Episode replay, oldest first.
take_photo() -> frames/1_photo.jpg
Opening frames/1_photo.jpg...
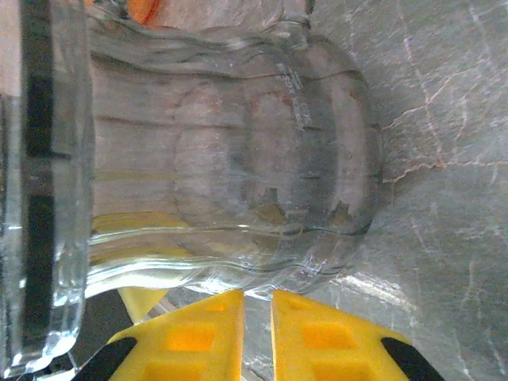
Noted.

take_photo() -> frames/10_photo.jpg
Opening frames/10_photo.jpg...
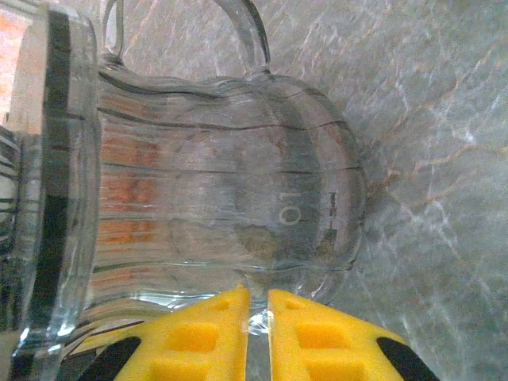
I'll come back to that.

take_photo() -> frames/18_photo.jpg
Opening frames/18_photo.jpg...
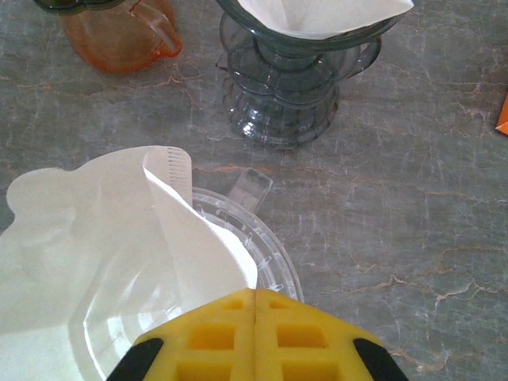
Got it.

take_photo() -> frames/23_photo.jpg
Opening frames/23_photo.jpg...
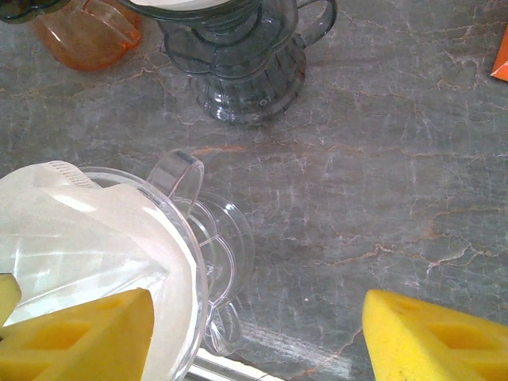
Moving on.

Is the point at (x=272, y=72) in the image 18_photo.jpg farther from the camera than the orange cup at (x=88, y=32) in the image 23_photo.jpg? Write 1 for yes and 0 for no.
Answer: 0
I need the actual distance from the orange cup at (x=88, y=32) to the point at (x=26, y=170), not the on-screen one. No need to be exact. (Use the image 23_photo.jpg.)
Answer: 21 cm.
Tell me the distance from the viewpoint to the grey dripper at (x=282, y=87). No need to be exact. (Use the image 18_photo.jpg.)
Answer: 21 cm.
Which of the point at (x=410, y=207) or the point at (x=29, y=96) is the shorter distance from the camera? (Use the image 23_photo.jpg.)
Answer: The point at (x=410, y=207).
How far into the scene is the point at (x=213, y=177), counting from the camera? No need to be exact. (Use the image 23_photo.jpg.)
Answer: 30 cm.
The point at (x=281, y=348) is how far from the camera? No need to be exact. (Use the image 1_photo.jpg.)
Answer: 6 cm.
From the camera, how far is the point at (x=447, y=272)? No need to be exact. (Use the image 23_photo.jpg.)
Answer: 27 cm.
